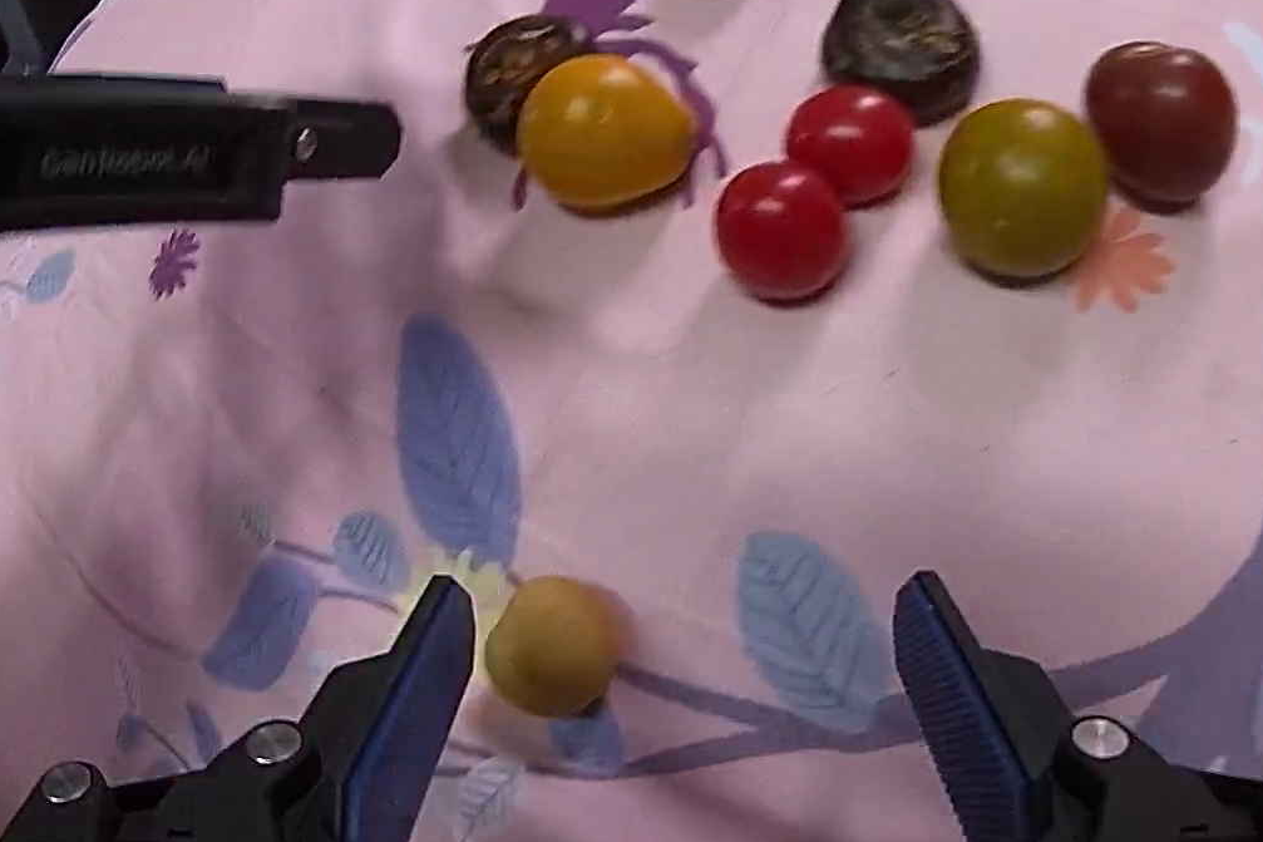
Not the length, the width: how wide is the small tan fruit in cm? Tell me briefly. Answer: A grasp on the small tan fruit requires a jaw opening of about 2.5 cm.
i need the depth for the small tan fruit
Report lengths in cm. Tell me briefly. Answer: Seen from the camera, the small tan fruit lies at a depth of 13.8 cm.
